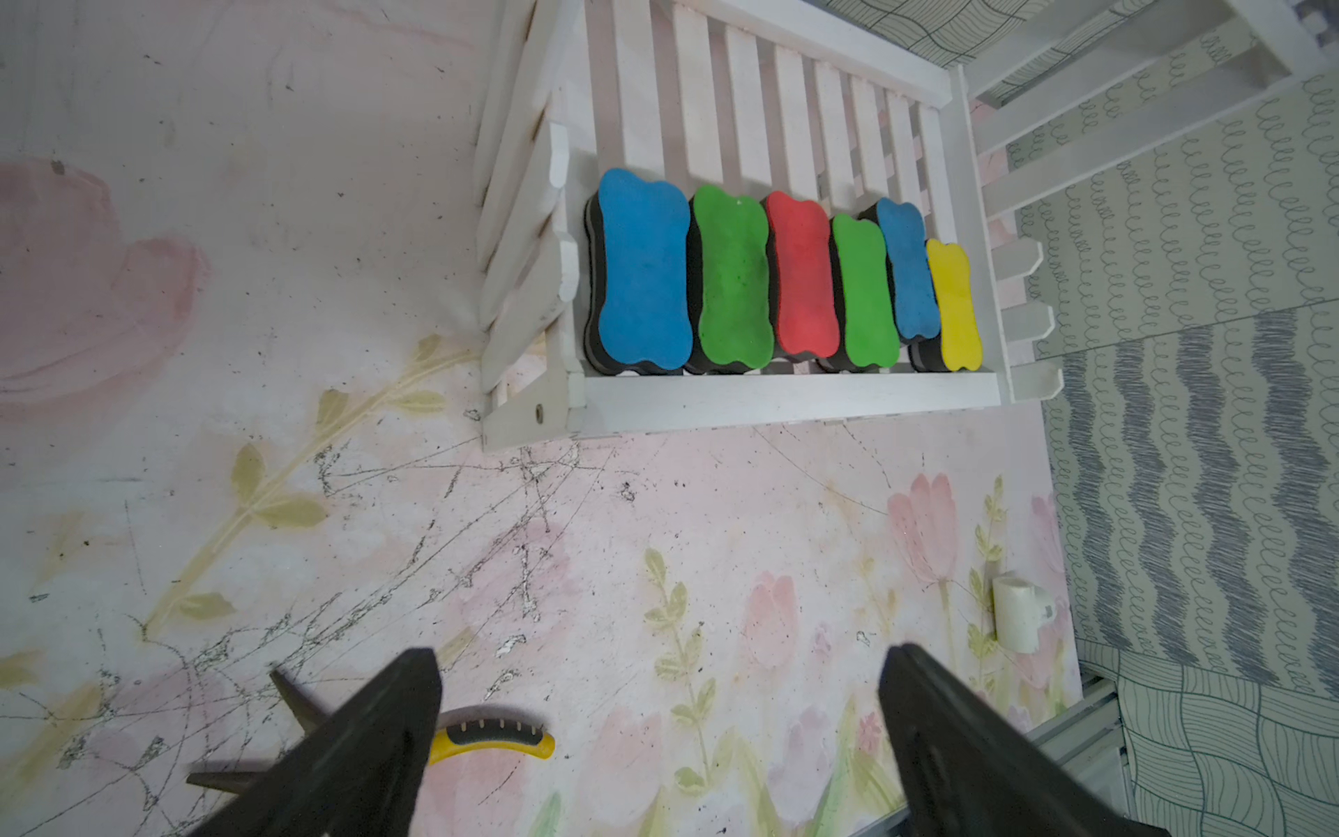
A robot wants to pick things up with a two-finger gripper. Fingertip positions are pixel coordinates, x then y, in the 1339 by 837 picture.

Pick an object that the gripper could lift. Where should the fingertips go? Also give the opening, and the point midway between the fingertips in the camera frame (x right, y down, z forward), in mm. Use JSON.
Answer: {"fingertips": [[492, 762], [510, 694]], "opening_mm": 33, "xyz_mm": [-90, 170, 267]}

